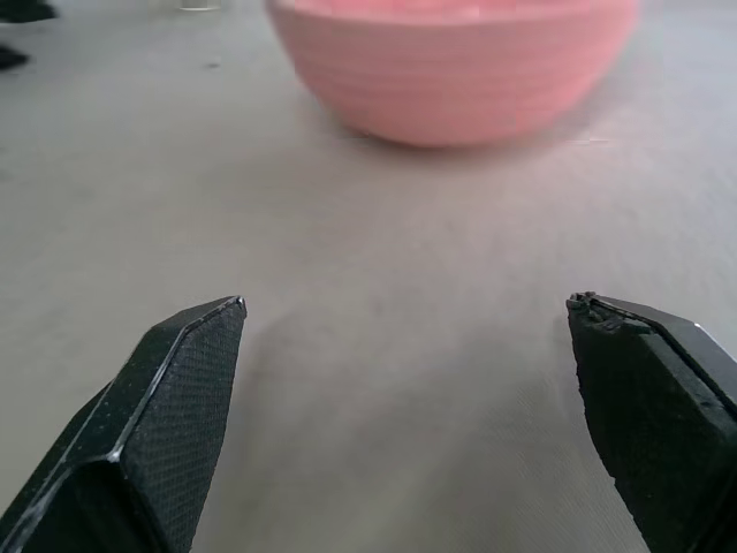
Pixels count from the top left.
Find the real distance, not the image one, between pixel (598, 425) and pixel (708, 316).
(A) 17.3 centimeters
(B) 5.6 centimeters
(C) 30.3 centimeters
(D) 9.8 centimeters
B
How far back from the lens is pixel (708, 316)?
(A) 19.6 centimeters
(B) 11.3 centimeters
B
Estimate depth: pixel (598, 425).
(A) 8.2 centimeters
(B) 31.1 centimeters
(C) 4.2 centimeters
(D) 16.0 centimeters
A
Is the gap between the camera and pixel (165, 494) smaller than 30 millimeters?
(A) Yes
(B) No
B
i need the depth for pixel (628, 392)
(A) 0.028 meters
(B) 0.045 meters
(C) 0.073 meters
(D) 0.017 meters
C
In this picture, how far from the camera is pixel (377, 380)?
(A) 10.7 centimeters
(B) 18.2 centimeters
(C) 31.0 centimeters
A
